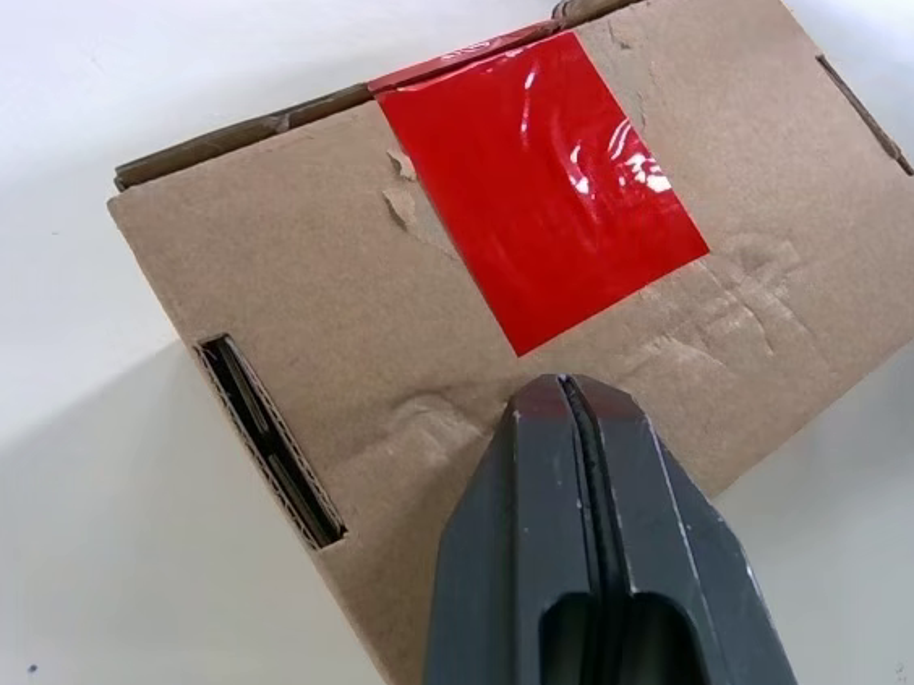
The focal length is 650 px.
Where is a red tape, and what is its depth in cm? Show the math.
Position in the image: (535, 183)
Opposite edges: (479, 62), (613, 303)
Apparent size = √((613 − 479)² + (303 − 62)²) = 276 px
True size ≈ 4.7 cm
Distance from the camera = focal length × true size ÷ apparent size = 650 × 4.7 ÷ 276 = 11.1 cm
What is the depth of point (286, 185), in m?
0.096
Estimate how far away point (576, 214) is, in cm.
10.8
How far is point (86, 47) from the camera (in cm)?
16.0
